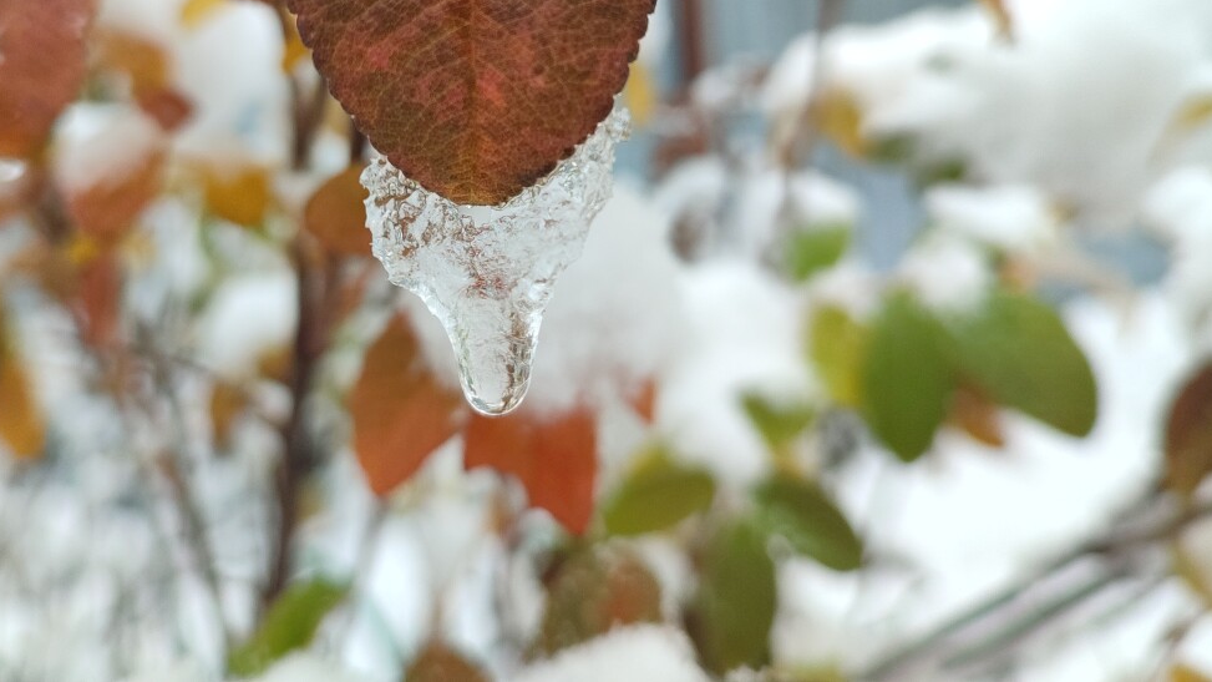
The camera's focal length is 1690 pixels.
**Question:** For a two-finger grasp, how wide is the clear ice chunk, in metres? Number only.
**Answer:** 0.024

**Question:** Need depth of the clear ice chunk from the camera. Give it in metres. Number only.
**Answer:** 0.143

